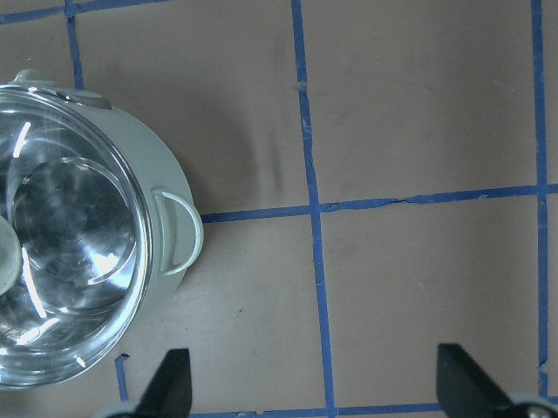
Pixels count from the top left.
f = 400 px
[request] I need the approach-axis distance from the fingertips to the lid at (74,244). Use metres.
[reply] 0.252
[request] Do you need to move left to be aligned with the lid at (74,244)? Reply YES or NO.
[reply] YES
